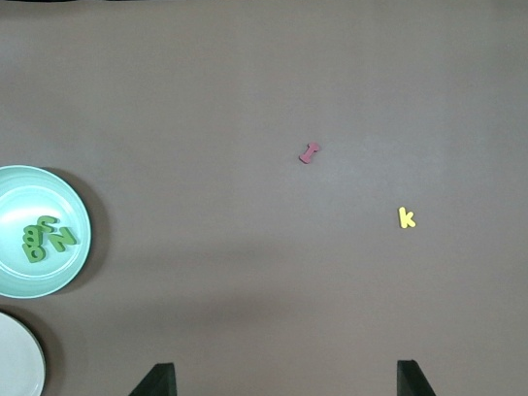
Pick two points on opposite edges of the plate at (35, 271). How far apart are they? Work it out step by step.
Real size ≈ 18.6 cm
Edge pixels: (45, 171), (45, 294)
Size in pixels = 294 − 171 = 123 px
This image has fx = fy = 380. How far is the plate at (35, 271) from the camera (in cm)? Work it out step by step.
Distance from the camera = focal length × real size / size in pixels = 380 × 18.6 / 123 = 57.5 cm
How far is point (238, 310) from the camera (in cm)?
60.1
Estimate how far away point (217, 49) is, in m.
0.575
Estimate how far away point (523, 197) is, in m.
0.611
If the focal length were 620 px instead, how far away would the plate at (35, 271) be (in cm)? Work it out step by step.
Distance from the camera = focal length × real size / size in pixels = 620 × 18.6 / 123 = 93.8 cm
